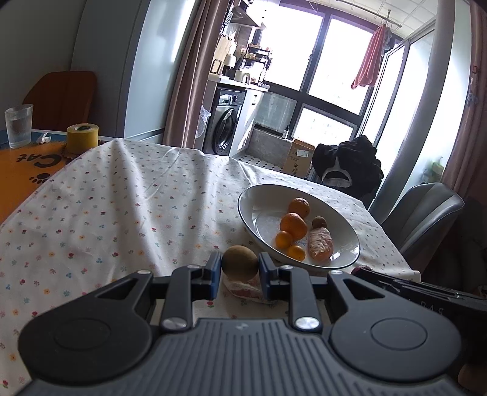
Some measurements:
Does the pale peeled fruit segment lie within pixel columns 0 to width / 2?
No
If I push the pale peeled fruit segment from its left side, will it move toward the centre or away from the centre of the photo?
Away from the centre
